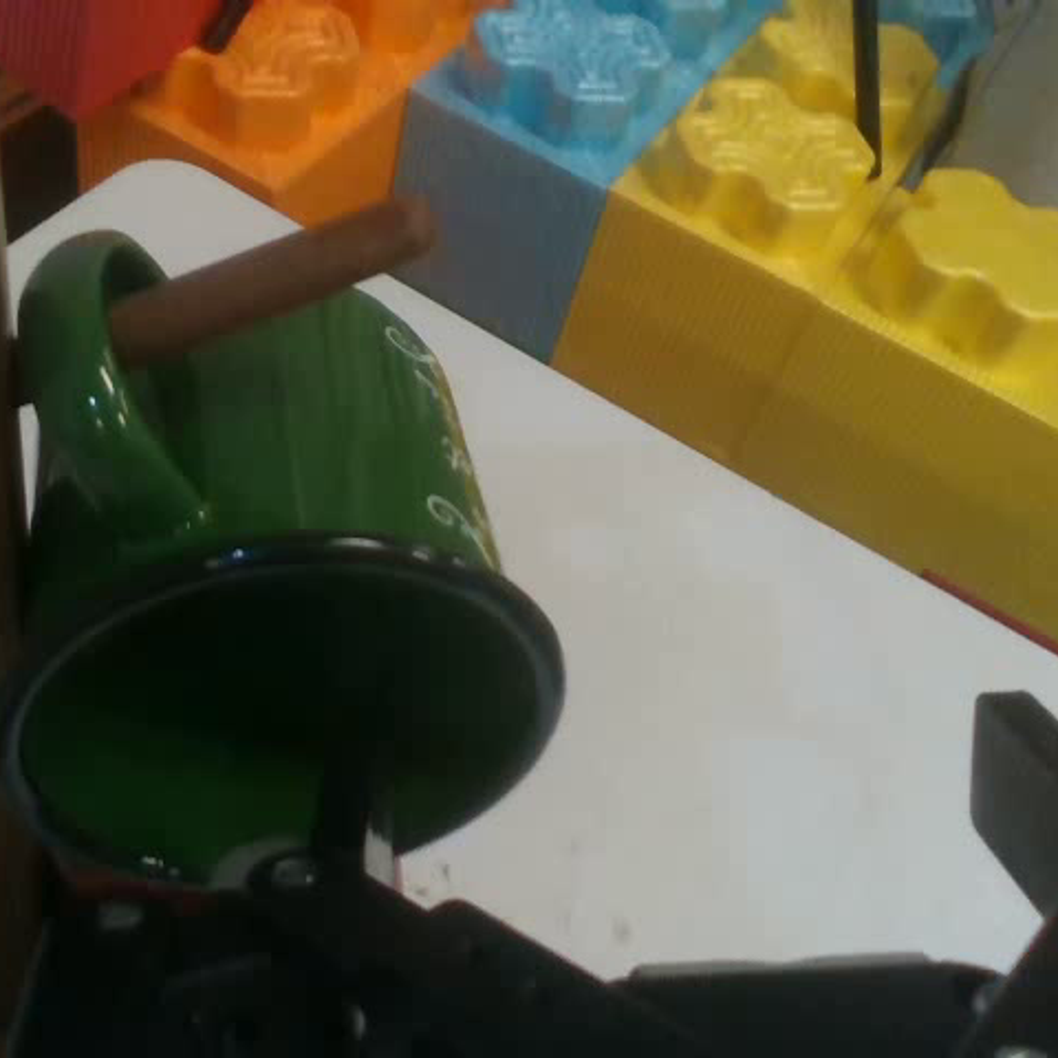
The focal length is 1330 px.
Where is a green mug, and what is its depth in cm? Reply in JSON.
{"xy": [270, 655], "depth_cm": 24.6}
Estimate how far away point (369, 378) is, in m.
0.216
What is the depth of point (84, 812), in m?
0.220
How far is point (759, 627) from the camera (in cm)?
52.9
